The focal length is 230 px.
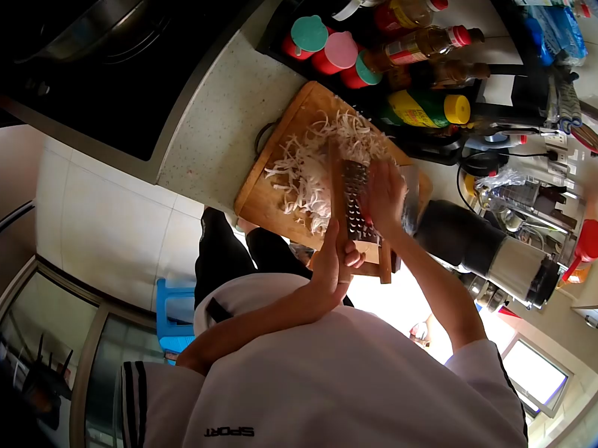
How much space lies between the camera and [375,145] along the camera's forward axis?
484mm

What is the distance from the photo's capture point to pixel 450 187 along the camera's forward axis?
708 mm

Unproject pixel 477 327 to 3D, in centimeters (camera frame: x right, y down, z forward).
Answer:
(28.1, 17.2, 25.7)

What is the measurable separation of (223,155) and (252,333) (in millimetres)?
329

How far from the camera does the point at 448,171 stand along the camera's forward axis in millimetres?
684

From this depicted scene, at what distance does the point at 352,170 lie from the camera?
43.3cm

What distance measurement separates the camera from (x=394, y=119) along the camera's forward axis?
454 millimetres

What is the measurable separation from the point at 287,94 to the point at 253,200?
0.754 ft

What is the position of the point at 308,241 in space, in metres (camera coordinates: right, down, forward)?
(0.023, 0.039, 0.526)

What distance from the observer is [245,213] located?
1.514 feet

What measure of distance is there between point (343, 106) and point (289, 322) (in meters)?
0.42

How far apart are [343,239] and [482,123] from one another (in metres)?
0.33

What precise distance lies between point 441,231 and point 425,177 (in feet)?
0.55

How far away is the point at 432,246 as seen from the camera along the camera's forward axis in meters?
0.62

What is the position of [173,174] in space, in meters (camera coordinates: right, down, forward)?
(-0.253, -0.097, 0.404)

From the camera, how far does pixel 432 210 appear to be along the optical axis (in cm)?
63.7

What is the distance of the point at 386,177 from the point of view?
326mm
